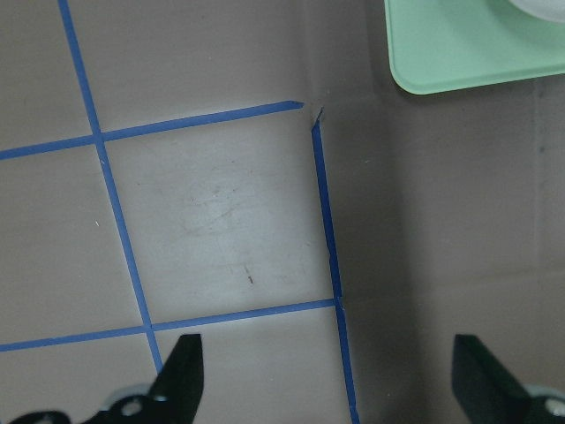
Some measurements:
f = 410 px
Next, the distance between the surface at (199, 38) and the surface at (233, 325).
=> About 34.7 centimetres.
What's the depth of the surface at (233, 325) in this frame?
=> About 53.4 centimetres.
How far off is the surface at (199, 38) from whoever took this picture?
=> About 44.4 centimetres.
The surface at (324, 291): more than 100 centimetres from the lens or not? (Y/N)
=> N.
